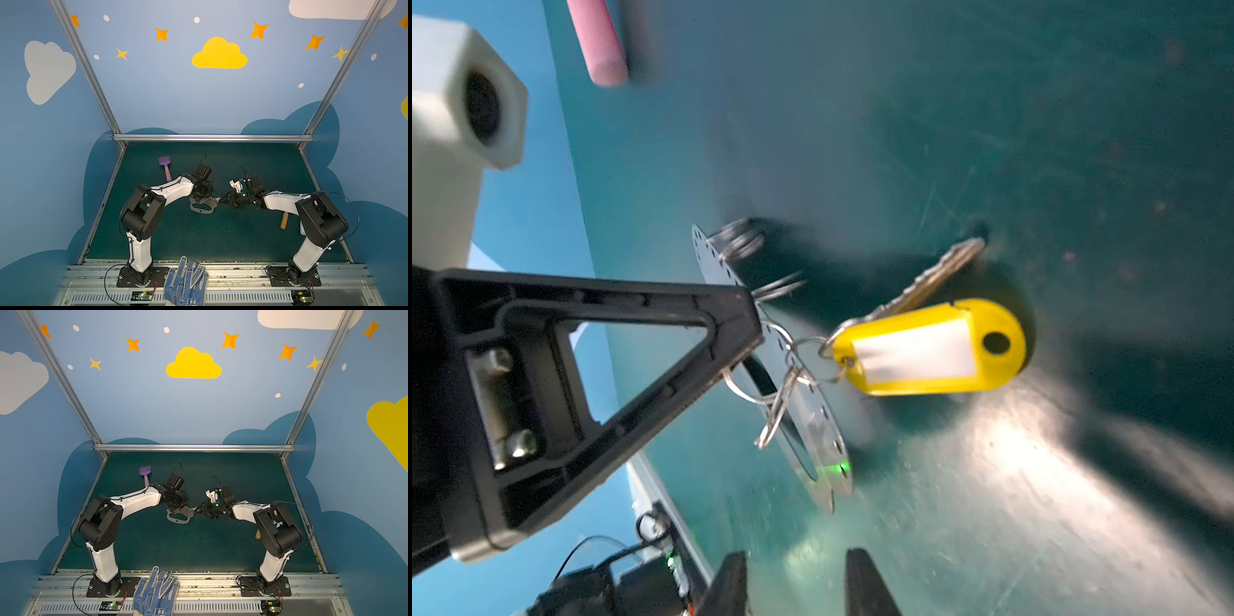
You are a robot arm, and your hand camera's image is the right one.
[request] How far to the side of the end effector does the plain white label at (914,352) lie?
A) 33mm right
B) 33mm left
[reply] A) 33mm right
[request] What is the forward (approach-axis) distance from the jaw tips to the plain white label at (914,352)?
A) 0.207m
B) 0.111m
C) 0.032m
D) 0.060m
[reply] C) 0.032m
